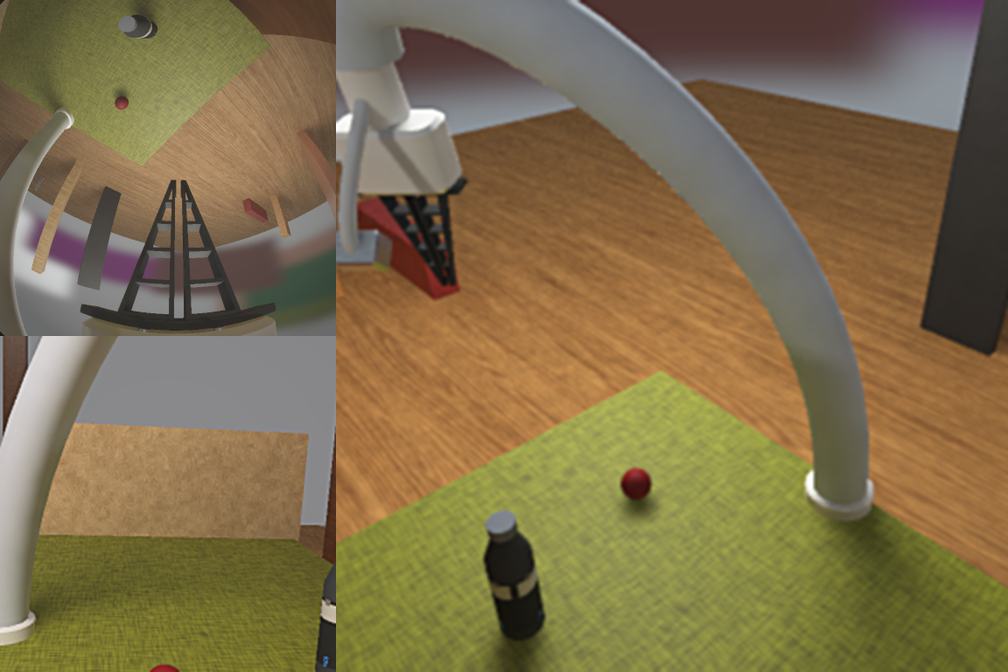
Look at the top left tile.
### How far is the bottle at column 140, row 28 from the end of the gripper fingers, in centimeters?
27.1 centimeters

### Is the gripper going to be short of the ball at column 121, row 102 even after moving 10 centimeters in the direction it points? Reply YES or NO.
YES

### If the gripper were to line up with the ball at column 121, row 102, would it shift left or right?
left

